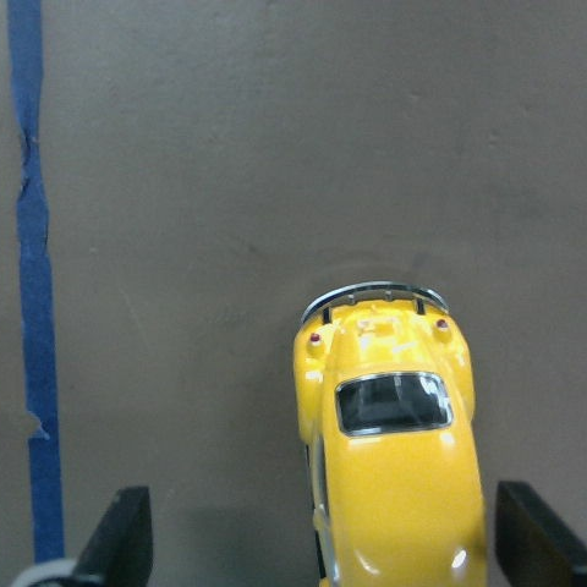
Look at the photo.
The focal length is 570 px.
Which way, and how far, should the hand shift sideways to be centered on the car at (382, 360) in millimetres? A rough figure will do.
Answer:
14 millimetres to the right
